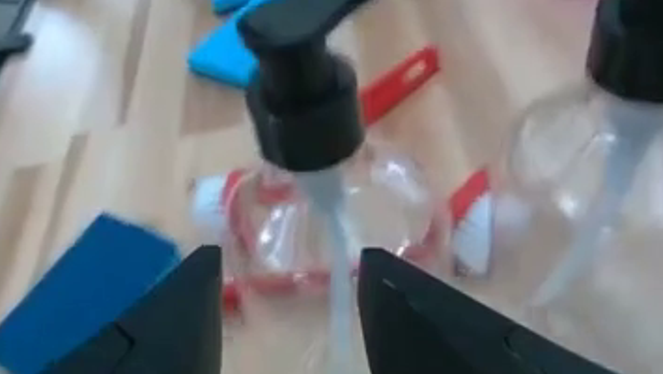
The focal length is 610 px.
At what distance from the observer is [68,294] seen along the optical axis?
0.281 m

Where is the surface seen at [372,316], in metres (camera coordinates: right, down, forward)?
(0.006, 0.021, 0.099)

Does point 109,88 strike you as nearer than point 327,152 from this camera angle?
No

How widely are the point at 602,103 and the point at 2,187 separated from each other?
0.323 metres

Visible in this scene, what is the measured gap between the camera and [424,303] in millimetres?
85

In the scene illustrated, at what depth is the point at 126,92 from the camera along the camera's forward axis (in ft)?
1.283

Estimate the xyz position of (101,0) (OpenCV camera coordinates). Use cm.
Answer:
(-18.7, -15.2, 46.8)

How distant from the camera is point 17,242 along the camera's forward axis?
0.315m

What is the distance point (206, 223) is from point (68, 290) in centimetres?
7.7

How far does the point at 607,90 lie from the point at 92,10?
0.413 m

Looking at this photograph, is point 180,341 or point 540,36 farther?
point 540,36

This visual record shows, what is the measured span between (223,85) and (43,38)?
0.172 m

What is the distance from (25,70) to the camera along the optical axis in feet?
1.372

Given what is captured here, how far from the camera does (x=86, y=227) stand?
31.8 cm

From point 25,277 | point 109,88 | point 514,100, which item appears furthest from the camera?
point 109,88

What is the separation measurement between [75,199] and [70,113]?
8.0 centimetres

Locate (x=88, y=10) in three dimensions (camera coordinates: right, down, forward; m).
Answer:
(-0.195, -0.143, 0.461)

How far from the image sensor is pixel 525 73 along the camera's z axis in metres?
0.367

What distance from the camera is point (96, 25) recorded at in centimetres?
44.6

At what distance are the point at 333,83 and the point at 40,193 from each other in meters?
0.240

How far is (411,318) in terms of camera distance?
8.4cm

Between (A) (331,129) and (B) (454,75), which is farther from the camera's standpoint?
(B) (454,75)

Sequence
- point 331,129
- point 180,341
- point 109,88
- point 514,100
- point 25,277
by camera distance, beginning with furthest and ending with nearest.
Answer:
point 109,88 > point 514,100 > point 25,277 > point 331,129 > point 180,341
